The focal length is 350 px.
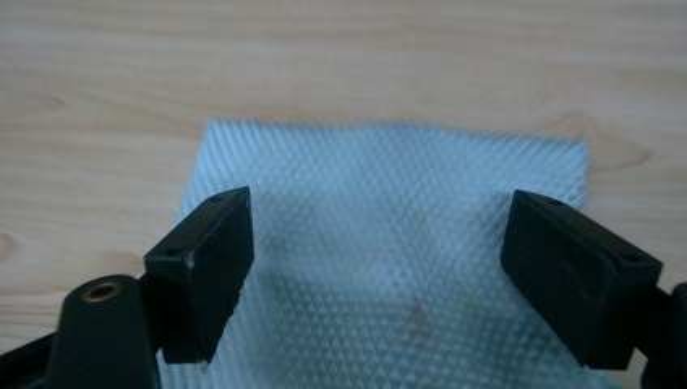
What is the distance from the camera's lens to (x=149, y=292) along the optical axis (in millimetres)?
64

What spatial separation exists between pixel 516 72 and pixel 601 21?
48mm

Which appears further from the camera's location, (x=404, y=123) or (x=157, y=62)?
(x=157, y=62)

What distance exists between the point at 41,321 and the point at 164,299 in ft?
0.257

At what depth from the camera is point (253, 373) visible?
0.098 meters

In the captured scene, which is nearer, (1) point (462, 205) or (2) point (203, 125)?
(1) point (462, 205)

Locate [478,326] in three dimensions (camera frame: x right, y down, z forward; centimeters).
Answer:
(3.3, 3.2, 8.6)

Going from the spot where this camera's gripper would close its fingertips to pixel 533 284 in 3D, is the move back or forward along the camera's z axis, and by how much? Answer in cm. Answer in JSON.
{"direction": "back", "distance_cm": 3.2}

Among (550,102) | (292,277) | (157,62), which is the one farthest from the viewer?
(157,62)

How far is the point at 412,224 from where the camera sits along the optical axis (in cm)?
11.3

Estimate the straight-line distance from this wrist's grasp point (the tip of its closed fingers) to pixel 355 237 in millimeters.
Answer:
9

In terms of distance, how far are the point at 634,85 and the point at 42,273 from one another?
22.1cm

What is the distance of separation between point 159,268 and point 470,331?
0.071m

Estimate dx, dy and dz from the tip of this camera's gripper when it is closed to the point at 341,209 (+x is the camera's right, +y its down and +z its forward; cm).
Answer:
(-0.9, -0.1, 0.4)

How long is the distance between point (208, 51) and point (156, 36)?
30 millimetres

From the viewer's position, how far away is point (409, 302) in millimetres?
104

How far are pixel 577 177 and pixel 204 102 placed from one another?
0.141 m

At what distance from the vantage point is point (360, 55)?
150mm

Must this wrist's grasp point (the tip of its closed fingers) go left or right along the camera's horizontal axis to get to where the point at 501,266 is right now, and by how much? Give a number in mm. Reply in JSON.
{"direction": "right", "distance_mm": 33}

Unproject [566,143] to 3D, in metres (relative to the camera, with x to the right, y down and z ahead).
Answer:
(0.077, -0.018, 0.121)

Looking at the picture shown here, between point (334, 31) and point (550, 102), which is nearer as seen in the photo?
point (550, 102)

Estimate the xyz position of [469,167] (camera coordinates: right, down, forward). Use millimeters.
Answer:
(43, -9, 120)

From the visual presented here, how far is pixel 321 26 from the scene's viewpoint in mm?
160

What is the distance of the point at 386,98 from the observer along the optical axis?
0.138 metres

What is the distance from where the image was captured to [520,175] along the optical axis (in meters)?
0.106

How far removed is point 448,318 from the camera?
0.303 ft

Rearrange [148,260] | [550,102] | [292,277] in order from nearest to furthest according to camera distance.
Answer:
[148,260], [292,277], [550,102]
